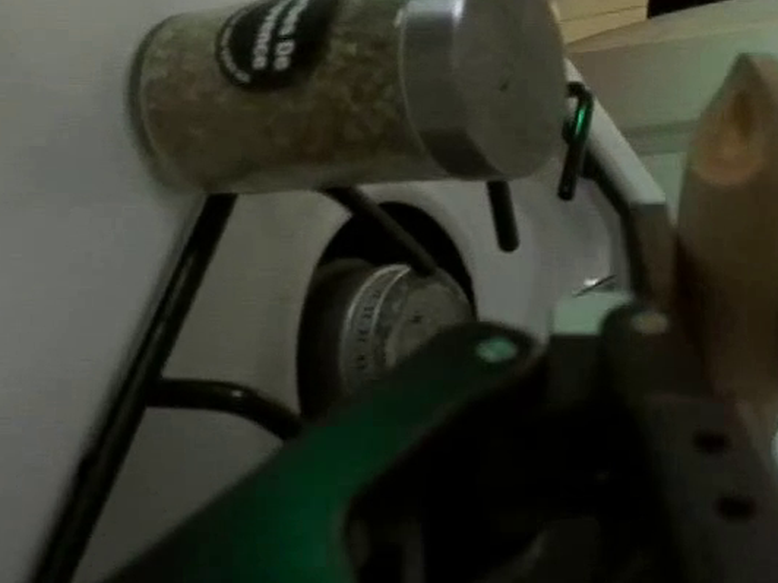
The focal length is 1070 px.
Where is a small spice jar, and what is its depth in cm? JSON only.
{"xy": [379, 82], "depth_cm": 20.6}
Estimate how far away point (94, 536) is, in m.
0.23
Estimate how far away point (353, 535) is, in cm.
9.3
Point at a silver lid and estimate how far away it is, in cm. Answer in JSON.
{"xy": [484, 46], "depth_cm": 20.5}
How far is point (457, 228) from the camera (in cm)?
37.2
